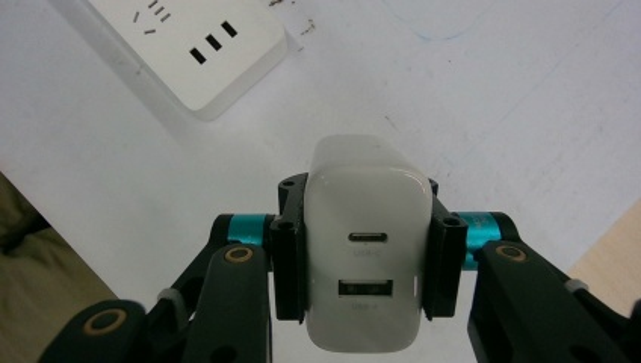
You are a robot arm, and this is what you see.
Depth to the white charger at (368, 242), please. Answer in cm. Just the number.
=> 8.1
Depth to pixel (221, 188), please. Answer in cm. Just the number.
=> 24.6
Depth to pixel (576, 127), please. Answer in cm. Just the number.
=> 26.4
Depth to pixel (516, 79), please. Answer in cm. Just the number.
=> 26.2
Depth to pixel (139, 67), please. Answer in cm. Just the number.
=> 24.6
